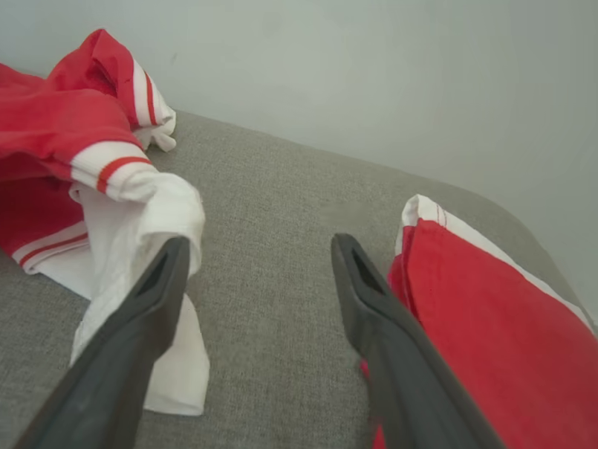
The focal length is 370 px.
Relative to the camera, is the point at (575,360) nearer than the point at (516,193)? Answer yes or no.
yes

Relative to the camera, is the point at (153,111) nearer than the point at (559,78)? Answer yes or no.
yes

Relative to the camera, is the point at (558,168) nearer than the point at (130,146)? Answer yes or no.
no

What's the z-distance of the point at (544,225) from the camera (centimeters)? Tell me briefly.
Estimated at 58.1 cm.

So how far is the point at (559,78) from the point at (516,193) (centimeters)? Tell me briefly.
Estimated: 16.0 cm.

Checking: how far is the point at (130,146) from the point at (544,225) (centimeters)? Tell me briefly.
Estimated: 61.9 cm.

